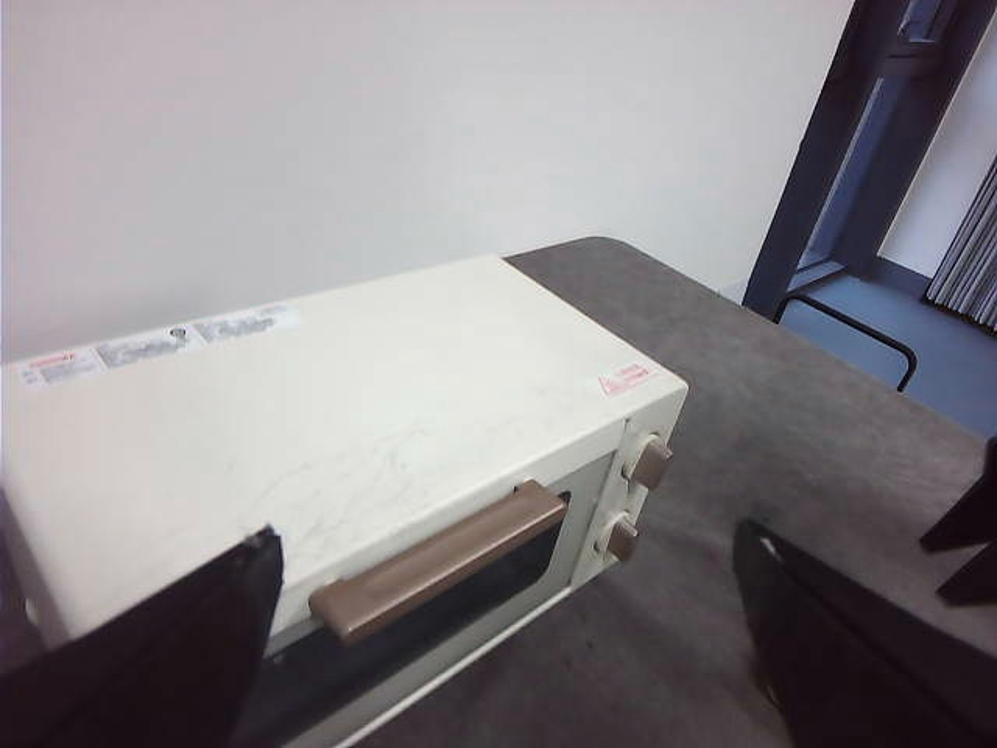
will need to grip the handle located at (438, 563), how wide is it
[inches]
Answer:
1.0in
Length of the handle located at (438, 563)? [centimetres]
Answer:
13.6cm
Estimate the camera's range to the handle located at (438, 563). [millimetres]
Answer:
325mm
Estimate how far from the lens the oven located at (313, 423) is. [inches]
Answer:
14.7in
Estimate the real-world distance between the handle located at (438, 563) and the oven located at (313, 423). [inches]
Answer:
4.2in
